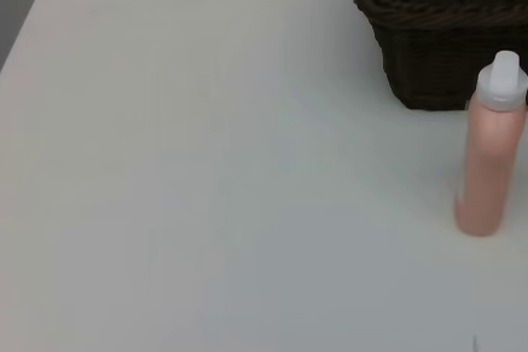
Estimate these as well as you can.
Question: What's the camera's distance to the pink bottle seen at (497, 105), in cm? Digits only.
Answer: 39.3

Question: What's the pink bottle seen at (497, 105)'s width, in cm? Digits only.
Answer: 2.8

